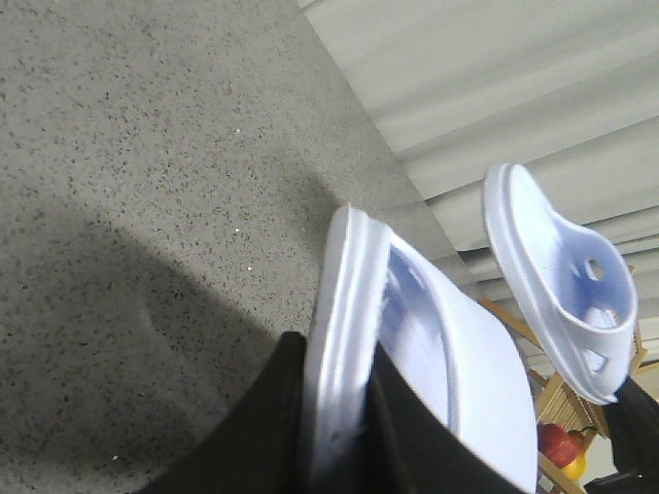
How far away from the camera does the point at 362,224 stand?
0.101 metres

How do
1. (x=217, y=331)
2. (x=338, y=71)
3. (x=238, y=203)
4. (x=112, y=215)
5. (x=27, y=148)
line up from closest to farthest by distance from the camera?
(x=27, y=148)
(x=112, y=215)
(x=217, y=331)
(x=238, y=203)
(x=338, y=71)

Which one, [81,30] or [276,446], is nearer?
[276,446]

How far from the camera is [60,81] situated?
248mm

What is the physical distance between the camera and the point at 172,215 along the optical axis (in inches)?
11.58

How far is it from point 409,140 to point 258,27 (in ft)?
1.036

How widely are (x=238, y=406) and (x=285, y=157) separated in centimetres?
36.4

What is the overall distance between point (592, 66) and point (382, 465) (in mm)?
633

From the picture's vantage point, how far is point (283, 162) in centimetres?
43.0

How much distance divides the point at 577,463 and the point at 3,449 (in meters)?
0.944

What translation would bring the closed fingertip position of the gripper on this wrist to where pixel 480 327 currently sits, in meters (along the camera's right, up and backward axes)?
(0.045, 0.003, -0.034)

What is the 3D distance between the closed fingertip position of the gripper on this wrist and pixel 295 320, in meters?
0.272

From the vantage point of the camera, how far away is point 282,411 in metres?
0.080

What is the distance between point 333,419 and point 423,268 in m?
0.070

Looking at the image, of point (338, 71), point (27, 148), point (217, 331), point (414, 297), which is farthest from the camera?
point (338, 71)

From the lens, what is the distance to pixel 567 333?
286mm

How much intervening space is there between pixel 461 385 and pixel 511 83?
57.4 centimetres

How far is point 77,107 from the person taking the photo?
0.834ft

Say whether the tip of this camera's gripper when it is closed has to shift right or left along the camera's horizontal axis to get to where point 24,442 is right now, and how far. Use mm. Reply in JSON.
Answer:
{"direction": "left", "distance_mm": 115}

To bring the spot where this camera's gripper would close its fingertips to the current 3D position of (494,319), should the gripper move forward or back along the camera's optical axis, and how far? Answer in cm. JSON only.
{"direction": "forward", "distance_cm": 5.4}

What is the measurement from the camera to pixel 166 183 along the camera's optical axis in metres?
0.296

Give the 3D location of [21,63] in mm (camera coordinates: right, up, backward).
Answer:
(-140, 74, -232)

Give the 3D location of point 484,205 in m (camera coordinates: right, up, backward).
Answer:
(0.091, 0.012, -0.300)

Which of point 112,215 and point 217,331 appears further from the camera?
point 217,331

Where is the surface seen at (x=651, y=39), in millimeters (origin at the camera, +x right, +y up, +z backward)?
(355, 207, -566)

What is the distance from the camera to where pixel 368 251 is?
0.322 feet
